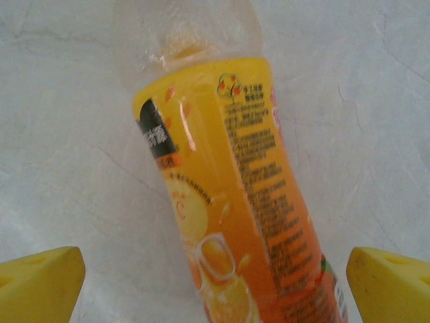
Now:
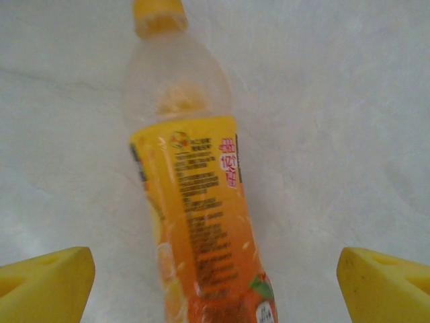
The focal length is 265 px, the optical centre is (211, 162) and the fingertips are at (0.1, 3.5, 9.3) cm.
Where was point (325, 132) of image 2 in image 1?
[350, 100]
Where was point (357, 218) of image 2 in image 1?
[382, 205]
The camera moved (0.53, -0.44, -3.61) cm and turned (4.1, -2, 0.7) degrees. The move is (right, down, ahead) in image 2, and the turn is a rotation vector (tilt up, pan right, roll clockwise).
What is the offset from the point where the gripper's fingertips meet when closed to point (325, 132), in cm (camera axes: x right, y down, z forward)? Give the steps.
In image 1: (350, 100)
Lens distortion: small
Corrected for the turn = (350, 100) rotated by (-4.1, 2, -0.7) degrees = (359, 117)
Disparity in x = 359 - 325 = 34 px
Pixels from centre = 359 - 211 = 148 px
Depth = (focal length × move right - pixels from centre × move ahead) / disparity = (265 × 0.53 - 148 × (-3.61)) / 34 = (140.45 - (-534.28)) / 34 = 674.73 / 34 = 19.8 cm
Right of the camera = (x - centre x) × depth / focal length = (325 - 211) × 19.8 / 265 = 8.5 cm
Down from the camera = (y - centre y) × depth / focal length = (132 - 162) × 19.8 / 265 = -2.2 cm
Offset = (right, down, depth) - fingertips = (8.5, -2.2, 19.8) - (0.1, 3.5, 9.3) = (8.4, -5.7, 10.5) cm
Is that point where the fingertips would close? no
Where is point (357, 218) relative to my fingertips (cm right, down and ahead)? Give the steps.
In image 1: (382, 205)
Lens distortion: small
Corrected for the turn = (382, 205) rotated by (-4.1, 2, -0.7) degrees = (399, 224)
Disparity in x = 399 - 357 = 42 px
Pixels from centre = 399 - 211 = 188 px
Depth = (focal length × move right - pixels from centre × move ahead) / disparity = (265 × 0.53 - 188 × (-3.61)) / 42 = (140.45 - (-678.68)) / 42 = 819.13 / 42 = 19.5 cm
Right of the camera = (x - centre x) × depth / focal length = (357 - 211) × 19.5 / 265 = 10.7 cm
Down from the camera = (y - centre y) × depth / focal length = (218 - 162) × 19.5 / 265 = 4.1 cm
Offset = (right, down, depth) - fingertips = (10.7, 4.1, 19.5) - (0.1, 3.5, 9.3) = (10.6, 0.6, 10.2) cm
Is that point where the fingertips would close? no
